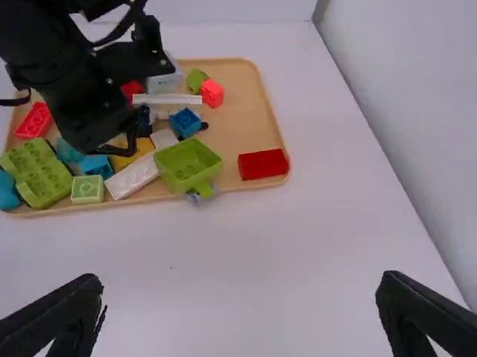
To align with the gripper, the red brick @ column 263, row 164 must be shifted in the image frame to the left.
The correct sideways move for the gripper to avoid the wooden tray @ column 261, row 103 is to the left.
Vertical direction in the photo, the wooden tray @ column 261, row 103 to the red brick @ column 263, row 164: down.
